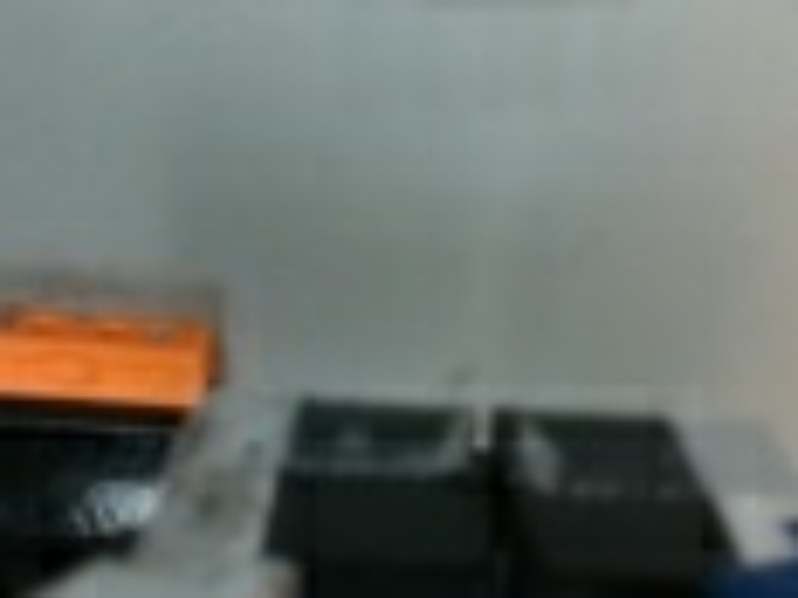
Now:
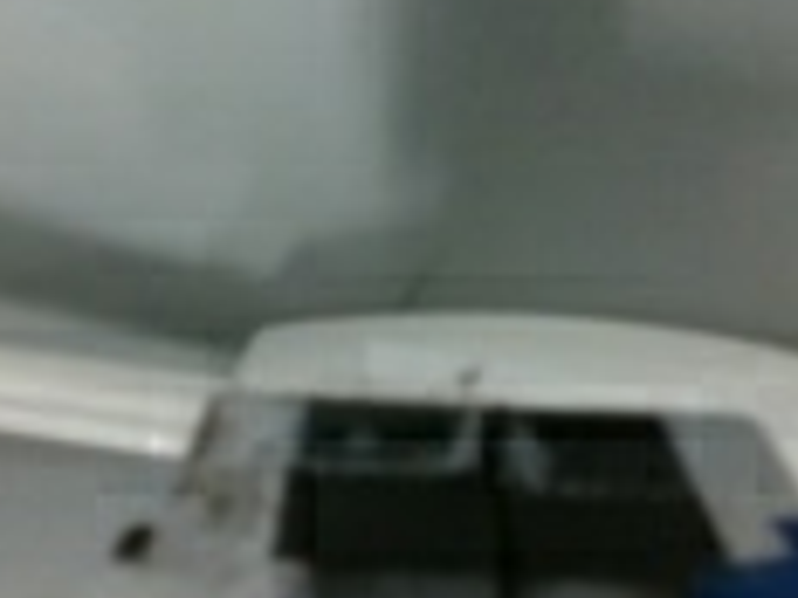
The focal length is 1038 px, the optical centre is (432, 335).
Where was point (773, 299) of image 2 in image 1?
out of view
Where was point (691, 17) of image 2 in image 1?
out of view
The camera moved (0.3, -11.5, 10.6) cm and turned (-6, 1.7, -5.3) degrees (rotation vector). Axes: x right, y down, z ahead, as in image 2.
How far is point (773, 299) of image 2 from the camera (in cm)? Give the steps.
Match in image 1: out of view, so can't triangulate
Depth by eye ≈ 8.1 cm
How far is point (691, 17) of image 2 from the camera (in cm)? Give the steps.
Match in image 1: out of view, so can't triangulate
Depth by eye ≈ 7.2 cm
